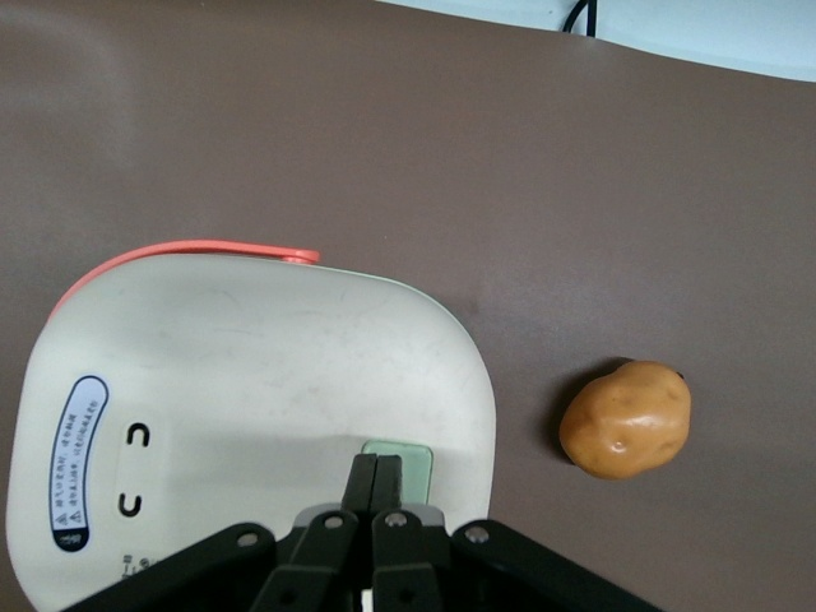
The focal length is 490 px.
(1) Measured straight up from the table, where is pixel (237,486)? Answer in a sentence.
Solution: Pixel (237,486) is 0.186 m above the table.
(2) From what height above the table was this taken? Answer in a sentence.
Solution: The lens's height over the table is 0.364 m.
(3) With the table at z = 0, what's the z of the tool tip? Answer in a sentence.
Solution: To bring its tips level with the table, the hand must descend 0.208 m.
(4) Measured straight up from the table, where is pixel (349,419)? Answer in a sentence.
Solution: Relative to the table, the height of pixel (349,419) is 0.185 m.
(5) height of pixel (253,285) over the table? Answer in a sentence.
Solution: Measured up from the table, pixel (253,285) is at 0.178 m.
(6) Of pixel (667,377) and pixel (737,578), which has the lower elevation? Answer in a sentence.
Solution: The one that's lower is pixel (737,578).
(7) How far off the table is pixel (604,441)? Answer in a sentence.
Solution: Pixel (604,441) is 0.053 m above the table.
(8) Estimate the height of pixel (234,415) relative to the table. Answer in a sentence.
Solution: Measured up from the table, pixel (234,415) is at 0.186 m.
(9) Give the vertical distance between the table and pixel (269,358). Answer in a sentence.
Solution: Relative to the table, the height of pixel (269,358) is 0.185 m.
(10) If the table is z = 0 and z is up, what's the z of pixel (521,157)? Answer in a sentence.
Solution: Measured up from the table, pixel (521,157) is at 0.000 m.
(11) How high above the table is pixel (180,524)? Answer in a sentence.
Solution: Relative to the table, the height of pixel (180,524) is 0.186 m.
